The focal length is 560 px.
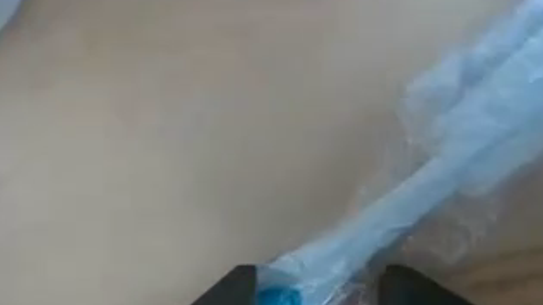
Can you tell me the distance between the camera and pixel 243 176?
0.348 feet

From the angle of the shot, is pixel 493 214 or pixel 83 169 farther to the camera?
pixel 83 169

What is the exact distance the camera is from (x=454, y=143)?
9.3 centimetres

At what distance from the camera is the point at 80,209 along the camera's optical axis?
4.70 inches

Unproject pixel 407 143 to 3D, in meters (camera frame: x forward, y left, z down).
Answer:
(0.095, -0.023, -0.001)

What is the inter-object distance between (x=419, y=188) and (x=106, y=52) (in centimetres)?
6.6

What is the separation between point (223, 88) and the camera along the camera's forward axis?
0.106 metres

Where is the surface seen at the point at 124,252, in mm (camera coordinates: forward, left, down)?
(117, 31, 21)

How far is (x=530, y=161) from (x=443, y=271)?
0.077ft

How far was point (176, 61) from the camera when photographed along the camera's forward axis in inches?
4.27

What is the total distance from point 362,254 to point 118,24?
0.212 feet

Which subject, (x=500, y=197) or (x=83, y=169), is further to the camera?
(x=83, y=169)

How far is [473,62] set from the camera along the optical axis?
91mm

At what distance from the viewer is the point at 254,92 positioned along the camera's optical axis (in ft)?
0.341

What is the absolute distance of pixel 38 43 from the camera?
4.66 inches

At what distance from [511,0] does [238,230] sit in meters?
0.062

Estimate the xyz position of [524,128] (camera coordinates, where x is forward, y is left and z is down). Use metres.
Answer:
(0.089, -0.041, -0.004)

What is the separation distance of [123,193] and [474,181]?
0.225 ft

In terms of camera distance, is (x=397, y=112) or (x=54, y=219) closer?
(x=397, y=112)

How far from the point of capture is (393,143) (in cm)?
9.6
